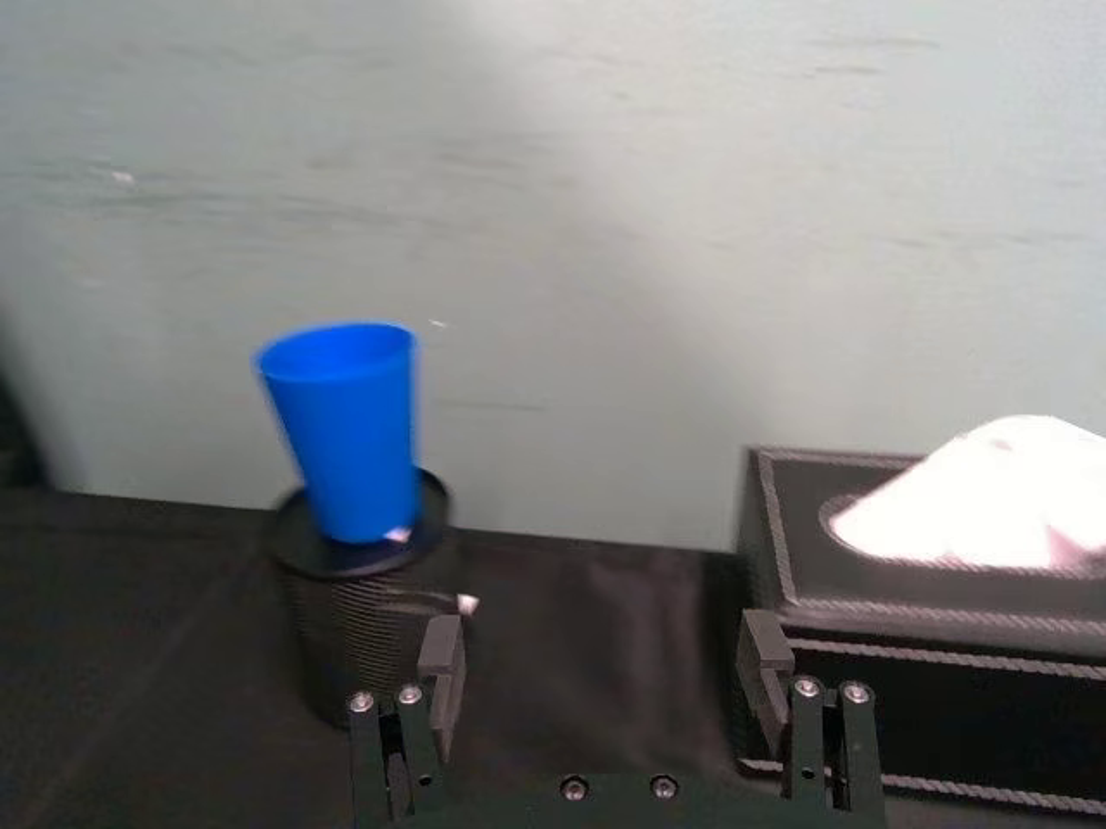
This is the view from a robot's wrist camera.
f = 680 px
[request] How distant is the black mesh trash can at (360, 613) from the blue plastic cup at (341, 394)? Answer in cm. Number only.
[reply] 9.7
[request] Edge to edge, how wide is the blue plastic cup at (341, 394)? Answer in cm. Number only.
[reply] 4.8
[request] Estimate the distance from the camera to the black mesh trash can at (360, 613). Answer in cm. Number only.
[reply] 28.4
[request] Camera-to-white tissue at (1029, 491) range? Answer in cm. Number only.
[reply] 27.0
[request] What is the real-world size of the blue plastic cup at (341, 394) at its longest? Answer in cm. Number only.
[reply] 9.3
